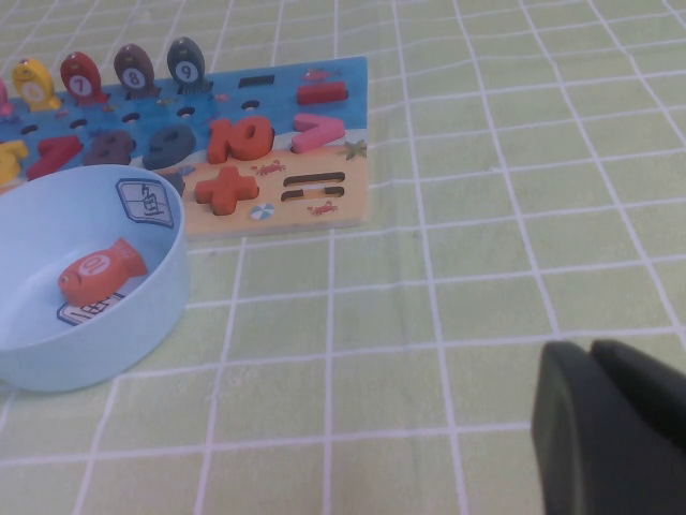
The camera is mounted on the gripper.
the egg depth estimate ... not in frame
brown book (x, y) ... brown book not found
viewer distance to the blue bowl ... 302 mm
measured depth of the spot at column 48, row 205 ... 373 mm
